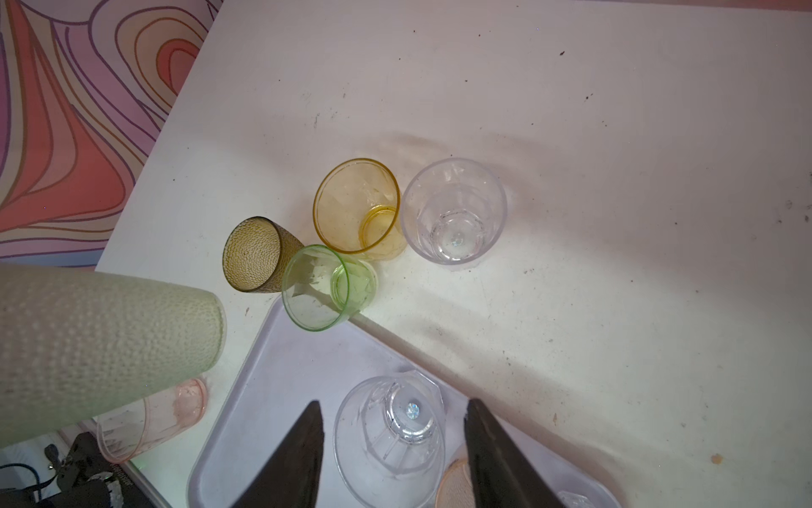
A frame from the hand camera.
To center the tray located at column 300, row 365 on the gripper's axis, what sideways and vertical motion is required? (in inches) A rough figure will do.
It's 4 in left and 7 in down in the gripper's frame.
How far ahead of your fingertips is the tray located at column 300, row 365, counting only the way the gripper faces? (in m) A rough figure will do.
0.18 m more.
